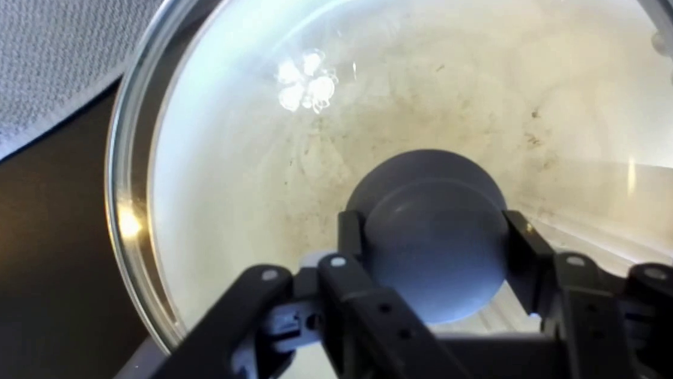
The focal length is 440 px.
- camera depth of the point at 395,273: 15 cm
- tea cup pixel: can't see any tea cup
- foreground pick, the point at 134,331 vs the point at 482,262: the point at 482,262
